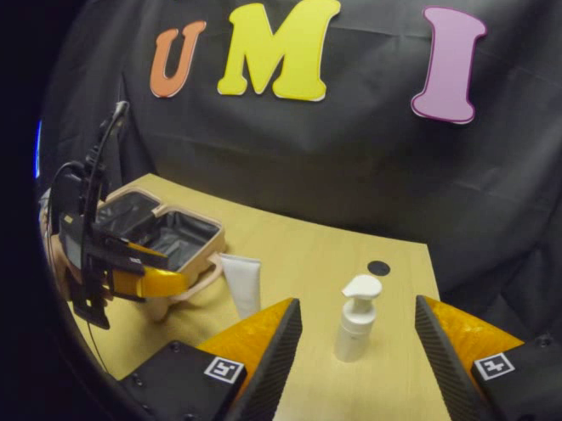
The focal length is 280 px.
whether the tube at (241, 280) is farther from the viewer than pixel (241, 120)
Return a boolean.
False

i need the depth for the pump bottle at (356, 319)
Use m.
About 0.34 metres.

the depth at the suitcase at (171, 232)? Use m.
About 0.67 metres.

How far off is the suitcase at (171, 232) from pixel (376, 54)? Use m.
About 0.70 metres.

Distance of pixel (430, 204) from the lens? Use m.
About 0.67 metres.

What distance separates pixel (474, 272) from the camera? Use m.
About 0.71 metres.

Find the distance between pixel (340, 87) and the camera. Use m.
About 0.61 metres.

